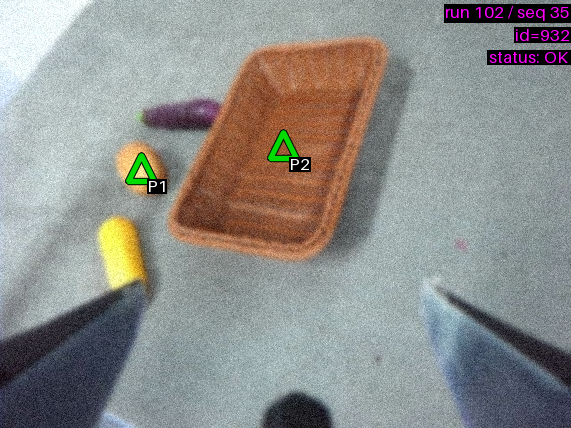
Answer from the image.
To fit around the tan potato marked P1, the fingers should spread six centimetres.
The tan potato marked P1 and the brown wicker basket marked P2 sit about nineteen centimetres from each other.
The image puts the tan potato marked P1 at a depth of fifty-two centimetres.
